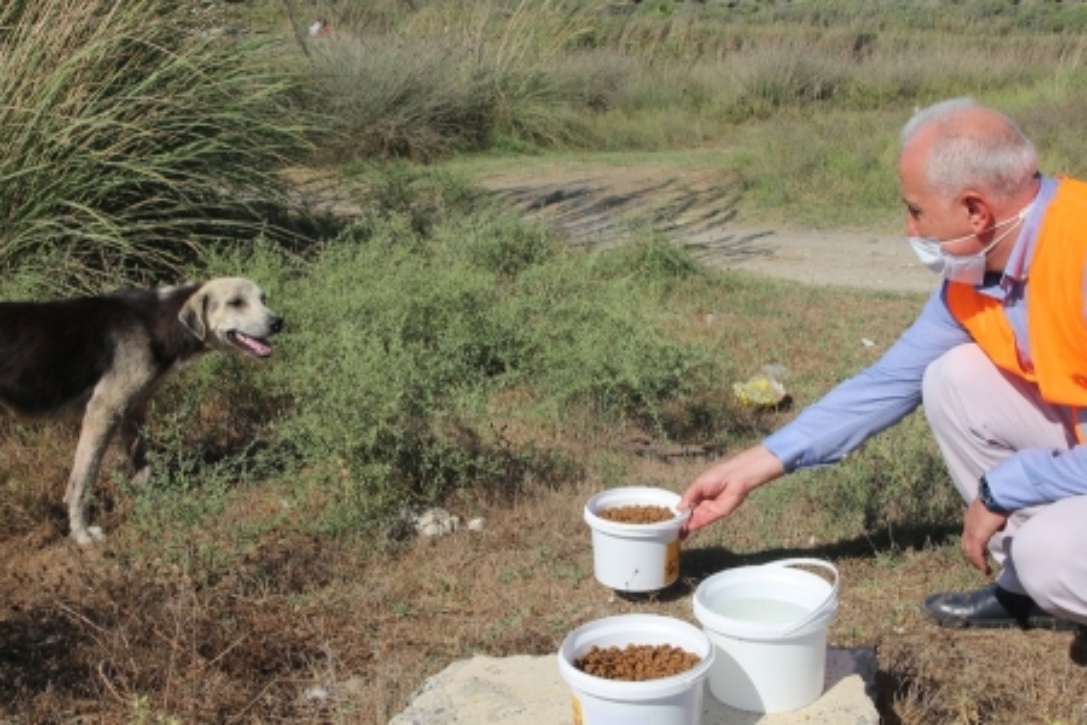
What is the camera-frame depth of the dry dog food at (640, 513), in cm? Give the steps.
Opposite edges: (595, 514), (675, 514)
Real size across the view ≈ 24.0 cm
Size in the image = 675 − 595 = 80 px
Focal length ≈ 1280 px
Depth = focal length × real size / size in the image = 1280 × 24.0 / 80 = 384.0 cm
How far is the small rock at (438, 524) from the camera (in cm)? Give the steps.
Opposite edges: (415, 532), (459, 516)
Real size across the view ≈ 16.5 cm
Size in the image = √((459 − 415)² + (532 − 516)²) = 47 px
Depth = focal length × real size / size in the image = 1280 × 16.5 / 47 = 449.4 cm
